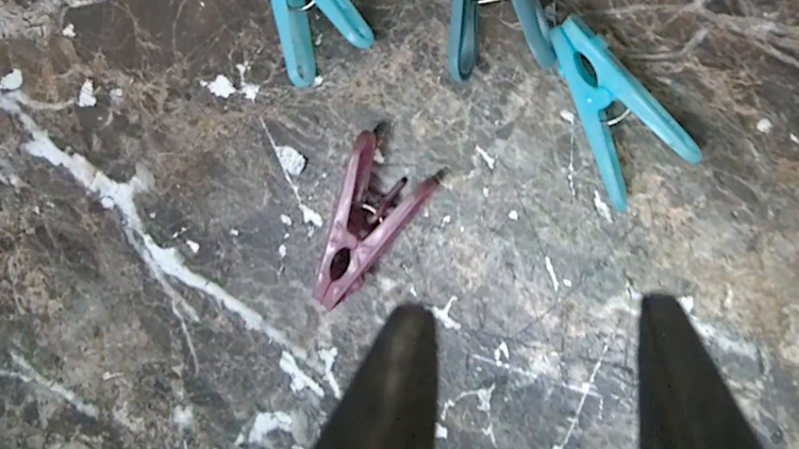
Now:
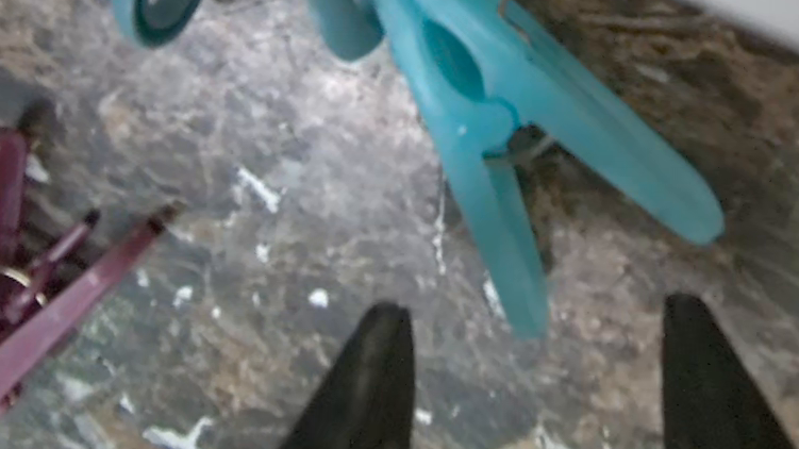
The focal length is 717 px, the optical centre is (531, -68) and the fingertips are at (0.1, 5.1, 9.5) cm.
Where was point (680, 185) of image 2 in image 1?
[682, 138]
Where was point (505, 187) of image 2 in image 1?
[607, 139]
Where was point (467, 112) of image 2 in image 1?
[582, 92]
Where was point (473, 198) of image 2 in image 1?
[594, 144]
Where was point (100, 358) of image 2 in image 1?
[401, 263]
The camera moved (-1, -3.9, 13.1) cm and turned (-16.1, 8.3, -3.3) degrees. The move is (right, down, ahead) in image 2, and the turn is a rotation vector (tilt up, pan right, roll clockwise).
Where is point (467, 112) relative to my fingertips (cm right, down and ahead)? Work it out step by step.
In image 1: (582, 92)
Lens distortion: small
Without the rotation = (582, 92) rotated by (16.1, -8.3, 3.3) degrees = (474, -113)
Disparity in y = -113 - 112 = -225 px
Pixels from centre = -113 - (-68) = -45 px
Depth = (focal length · move down - pixels from centre · move ahead) / disparity = (717 · (-3.9) - (-45) · 13.1) / (-225) = (-2796.3 - (-589.5)) / (-225) = -2206.8 / (-225) = 9.8 cm
Right of the camera ≈ -0.9 cm
Down from the camera ≈ 2.3 cm
From the fingertips = (right, down, depth) - fingertips = (-0.9, 2.3, 9.8) - (0.1, 5.1, 9.5) = (-1.0, -2.8, 0.3) cm
Between the fingers? no
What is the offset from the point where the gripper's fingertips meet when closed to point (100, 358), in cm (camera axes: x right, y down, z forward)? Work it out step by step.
In image 1: (401, 263)
Lens distortion: small
Without the rotation = (401, 263) rotated by (16.1, -8.3, 3.3) degrees = (292, 39)
Disparity in y = 39 - 358 = -319 px
Pixels from centre = 39 - (-68) = 107 px
Depth = (focal length · move down - pixels from centre · move ahead) / disparity = (717 · (-3.9) - 107 · 13.1) / (-319) = (-2796.3 - 1401.7) / (-319) = -4198 / (-319) = 13.2 cm
Right of the camera ≈ -8.0 cm
Down from the camera ≈ 7.3 cm
From the fingertips = (right, down, depth) - fingertips = (-8.0, 7.3, 13.2) - (0.1, 5.1, 9.5) = (-8.1, 2.2, 3.7) cm
Between the fingers? no
